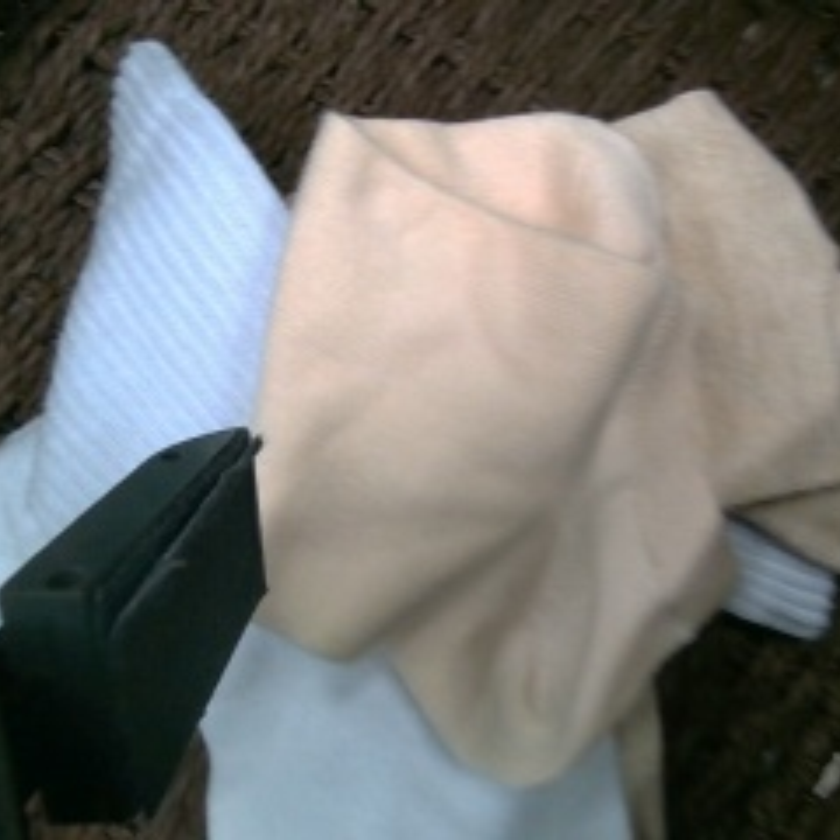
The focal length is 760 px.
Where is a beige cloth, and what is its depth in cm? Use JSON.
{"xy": [589, 358], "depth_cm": 12.3}
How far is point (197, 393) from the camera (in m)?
0.130
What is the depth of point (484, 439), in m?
0.122
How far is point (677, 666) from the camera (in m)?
0.163
